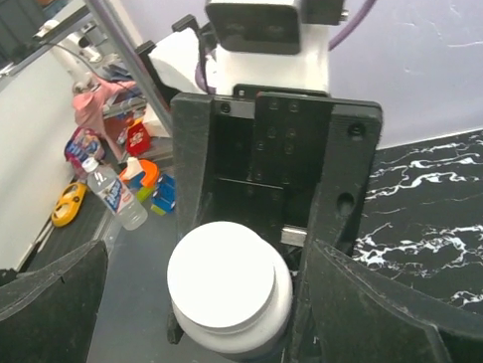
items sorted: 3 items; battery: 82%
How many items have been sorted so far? 3 items
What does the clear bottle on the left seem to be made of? Clear plastic
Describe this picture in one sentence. A black robot gripper is around a round white object above a grey surface, with a clear bottle and various colourful items off to the left and a black surface with white veins on the right.
